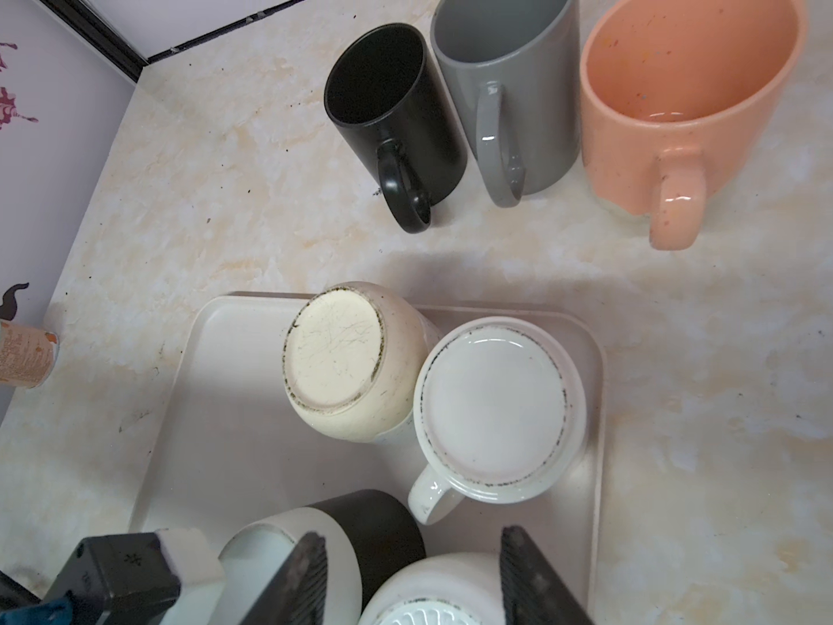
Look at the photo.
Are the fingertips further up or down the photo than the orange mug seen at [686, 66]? down
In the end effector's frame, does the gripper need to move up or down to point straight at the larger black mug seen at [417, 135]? up
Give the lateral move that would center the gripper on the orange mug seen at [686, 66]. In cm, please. right: 16.6 centimeters
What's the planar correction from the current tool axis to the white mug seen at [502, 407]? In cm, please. right: 4.4 centimeters, down: 2.3 centimeters
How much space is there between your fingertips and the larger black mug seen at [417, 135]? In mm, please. 247 millimeters
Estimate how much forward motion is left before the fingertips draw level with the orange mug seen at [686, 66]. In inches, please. 8.1 inches
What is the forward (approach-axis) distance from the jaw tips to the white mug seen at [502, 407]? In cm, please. 8.2 centimeters
